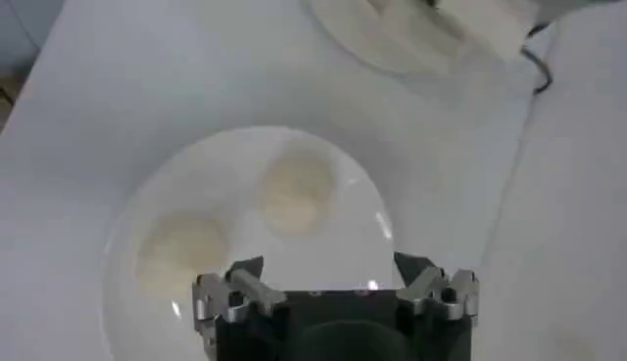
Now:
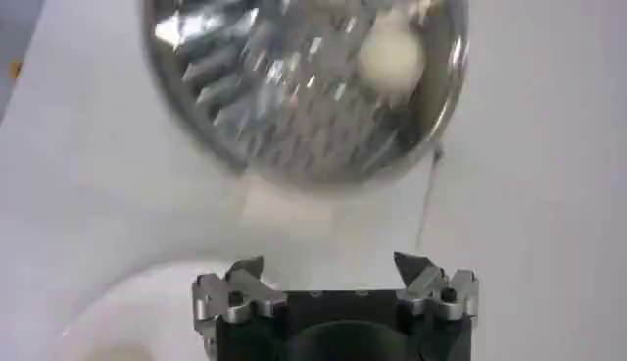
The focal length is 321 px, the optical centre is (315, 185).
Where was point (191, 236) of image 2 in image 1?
[288, 114]
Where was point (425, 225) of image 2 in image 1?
[518, 164]
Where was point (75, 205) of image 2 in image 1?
[170, 44]
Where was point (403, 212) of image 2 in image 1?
[498, 145]
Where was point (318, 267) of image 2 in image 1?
[411, 184]
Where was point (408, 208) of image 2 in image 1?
[503, 142]
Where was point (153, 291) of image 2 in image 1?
[243, 164]
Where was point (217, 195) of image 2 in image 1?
[321, 75]
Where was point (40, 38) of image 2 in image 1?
out of view
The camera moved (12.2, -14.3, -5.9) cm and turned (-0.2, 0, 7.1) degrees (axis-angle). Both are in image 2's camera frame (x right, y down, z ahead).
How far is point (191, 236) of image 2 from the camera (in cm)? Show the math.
Match in image 1: (288, 114)
Lens distortion: small
With the camera's turn undone = (288, 114) rotated by (0.2, 0, -7.1) degrees = (279, 117)
Shift in y = 117 − 236 = -119 px
Pixels from centre = 117 − 185 = -68 px
Depth = (focal length × move down − pixels from centre × move ahead) / shift = (321 × (-14.3) − (-68) × (-5.9)) / (-119) = (-4590.3 − 401.2) / (-119) = -4991.5 / (-119) = 41.9 cm
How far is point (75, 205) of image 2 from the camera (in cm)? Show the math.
Match in image 1: (170, 44)
Lens distortion: small
With the camera's turn undone = (170, 44) rotated by (0.2, 0, -7.1) degrees = (153, 62)
Shift in y = 62 − 205 = -143 px
Pixels from centre = 62 − 185 = -123 px
Depth = (focal length × move down − pixels from centre × move ahead) / shift = (321 × (-14.3) − (-123) × (-5.9)) / (-143) = (-4590.3 − 725.7) / (-143) = -5316 / (-143) = 37.2 cm
